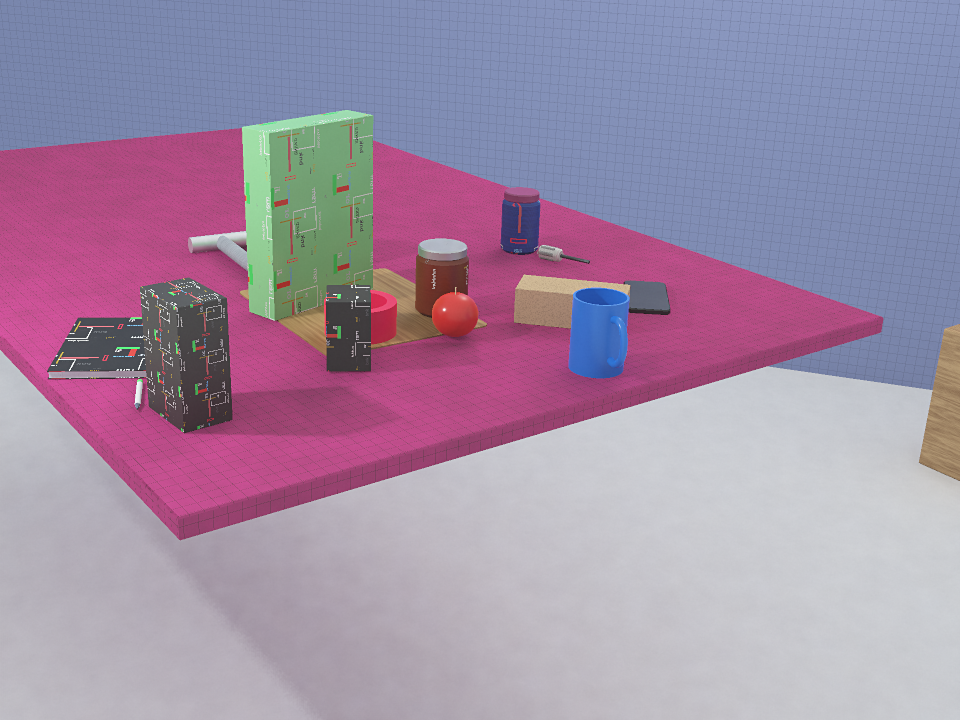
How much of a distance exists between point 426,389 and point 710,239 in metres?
2.584

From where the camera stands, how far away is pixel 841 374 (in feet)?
13.032

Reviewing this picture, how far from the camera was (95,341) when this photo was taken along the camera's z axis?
162.9cm

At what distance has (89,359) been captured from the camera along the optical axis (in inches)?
61.76

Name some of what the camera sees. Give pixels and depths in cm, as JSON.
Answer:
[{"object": "phone", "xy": [648, 298], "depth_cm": 189.3}, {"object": "box", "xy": [307, 209], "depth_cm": 174.6}]

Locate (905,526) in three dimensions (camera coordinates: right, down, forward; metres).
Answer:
(1.089, 0.426, 3.045)

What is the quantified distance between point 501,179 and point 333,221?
2362mm

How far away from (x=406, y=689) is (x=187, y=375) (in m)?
1.189

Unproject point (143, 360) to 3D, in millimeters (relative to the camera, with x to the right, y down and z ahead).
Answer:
(-445, 1, 1572)

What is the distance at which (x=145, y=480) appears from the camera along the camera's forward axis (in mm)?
1288

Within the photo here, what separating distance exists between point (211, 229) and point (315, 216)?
0.507 metres

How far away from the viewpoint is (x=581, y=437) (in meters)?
3.470

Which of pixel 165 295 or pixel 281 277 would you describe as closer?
pixel 165 295

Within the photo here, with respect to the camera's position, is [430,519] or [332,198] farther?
[430,519]

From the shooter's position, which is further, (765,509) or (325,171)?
(765,509)

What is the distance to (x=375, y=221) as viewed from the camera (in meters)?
2.292

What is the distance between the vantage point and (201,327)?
4.491ft

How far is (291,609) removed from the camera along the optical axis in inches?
102.60
